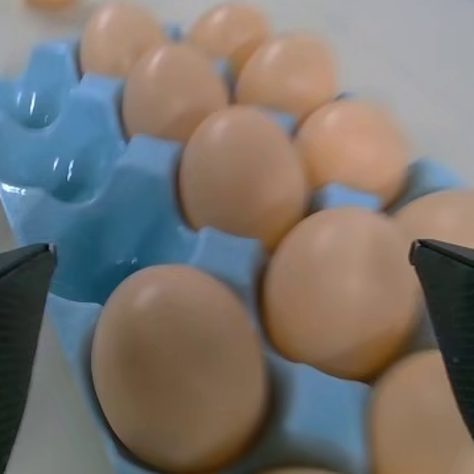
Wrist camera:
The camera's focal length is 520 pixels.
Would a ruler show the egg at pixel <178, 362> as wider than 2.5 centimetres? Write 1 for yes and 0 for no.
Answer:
1
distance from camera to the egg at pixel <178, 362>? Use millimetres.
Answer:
112 millimetres
